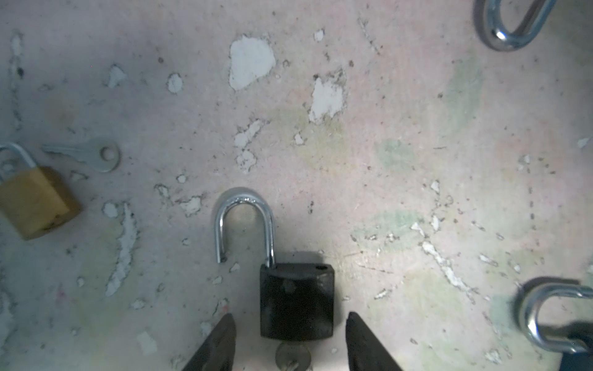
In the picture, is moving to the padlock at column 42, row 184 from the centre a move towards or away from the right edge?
away from

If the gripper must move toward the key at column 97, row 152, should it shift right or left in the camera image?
left

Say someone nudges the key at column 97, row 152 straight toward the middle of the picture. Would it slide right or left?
right

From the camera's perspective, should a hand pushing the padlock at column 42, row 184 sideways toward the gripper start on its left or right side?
left

